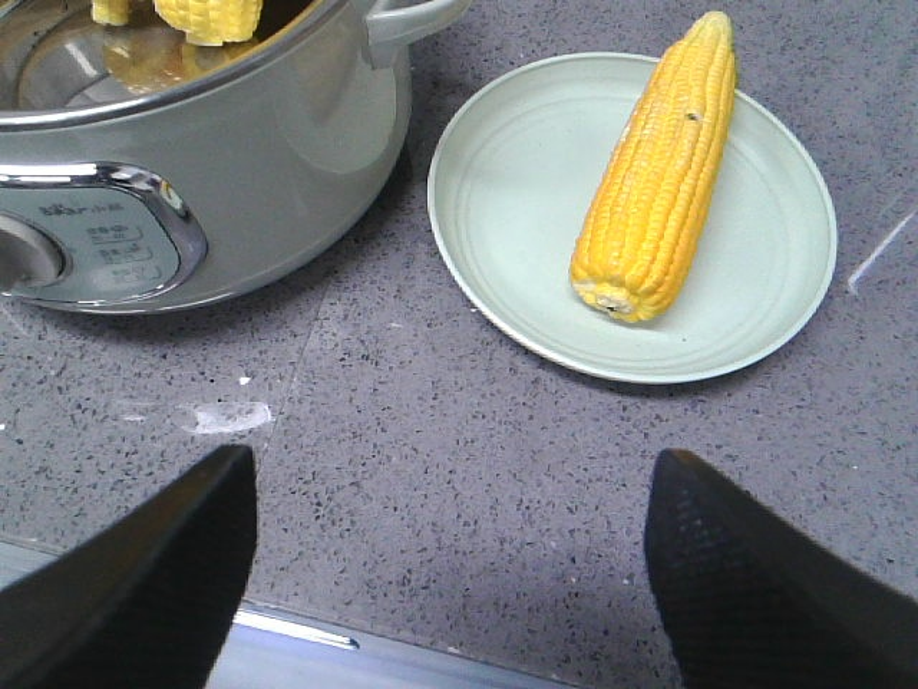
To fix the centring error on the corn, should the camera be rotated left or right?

Right

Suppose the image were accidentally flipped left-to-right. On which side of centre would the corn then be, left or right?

Left

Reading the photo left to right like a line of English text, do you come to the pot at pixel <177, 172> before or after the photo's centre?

Before

